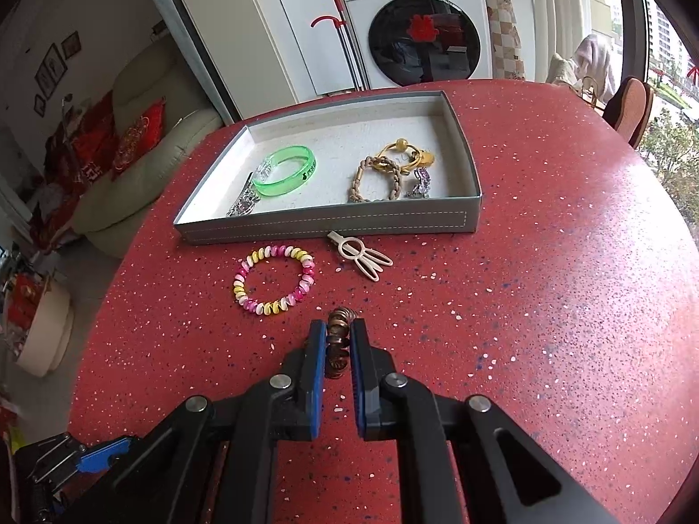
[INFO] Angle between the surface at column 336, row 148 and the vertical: 89 deg
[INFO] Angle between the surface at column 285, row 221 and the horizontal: 89 deg
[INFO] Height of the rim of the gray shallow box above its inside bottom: 0.031 m
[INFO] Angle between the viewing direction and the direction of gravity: 38 deg
